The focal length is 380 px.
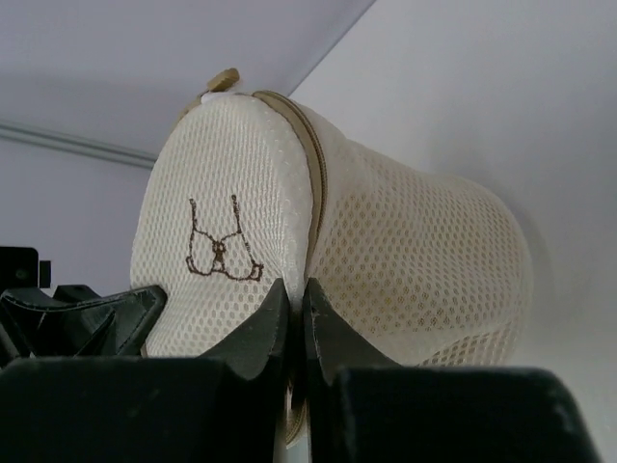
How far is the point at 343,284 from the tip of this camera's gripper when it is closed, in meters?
0.018

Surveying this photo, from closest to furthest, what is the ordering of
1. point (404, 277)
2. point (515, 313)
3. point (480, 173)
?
point (404, 277) → point (515, 313) → point (480, 173)

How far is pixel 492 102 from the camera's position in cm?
30.5

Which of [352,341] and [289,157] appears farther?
[289,157]

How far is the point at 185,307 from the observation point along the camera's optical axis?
0.632 feet

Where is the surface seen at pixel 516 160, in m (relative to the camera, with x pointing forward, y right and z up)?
(0.280, 0.155, 0.055)

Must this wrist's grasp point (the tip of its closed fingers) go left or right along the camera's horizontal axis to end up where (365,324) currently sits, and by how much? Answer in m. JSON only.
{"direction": "right", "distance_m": 0.027}

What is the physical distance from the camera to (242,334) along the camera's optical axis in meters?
0.090

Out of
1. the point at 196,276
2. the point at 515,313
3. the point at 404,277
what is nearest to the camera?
the point at 404,277

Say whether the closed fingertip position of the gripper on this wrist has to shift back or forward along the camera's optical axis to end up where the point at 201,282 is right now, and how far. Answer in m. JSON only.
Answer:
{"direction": "forward", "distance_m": 0.038}

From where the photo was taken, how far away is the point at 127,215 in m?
0.855

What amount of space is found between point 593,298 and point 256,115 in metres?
0.224

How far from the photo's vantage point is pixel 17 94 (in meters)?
0.675

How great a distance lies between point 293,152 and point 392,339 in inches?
3.46

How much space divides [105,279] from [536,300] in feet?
2.638

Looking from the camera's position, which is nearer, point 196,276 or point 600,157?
point 196,276

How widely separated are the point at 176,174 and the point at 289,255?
9.8 centimetres

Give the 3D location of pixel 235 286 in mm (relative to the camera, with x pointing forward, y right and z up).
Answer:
(172, -33, -24)

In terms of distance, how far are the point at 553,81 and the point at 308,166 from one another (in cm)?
22.6

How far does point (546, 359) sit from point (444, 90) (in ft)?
0.794

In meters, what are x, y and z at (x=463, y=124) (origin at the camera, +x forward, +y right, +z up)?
(0.327, 0.135, 0.096)

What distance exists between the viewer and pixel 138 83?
0.649 metres

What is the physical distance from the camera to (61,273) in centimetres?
76.1

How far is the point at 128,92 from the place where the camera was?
67.1 centimetres

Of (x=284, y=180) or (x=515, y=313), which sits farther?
(x=515, y=313)

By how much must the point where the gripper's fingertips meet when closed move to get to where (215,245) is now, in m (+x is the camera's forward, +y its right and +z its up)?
(0.032, -0.041, 0.015)

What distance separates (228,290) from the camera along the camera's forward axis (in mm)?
175
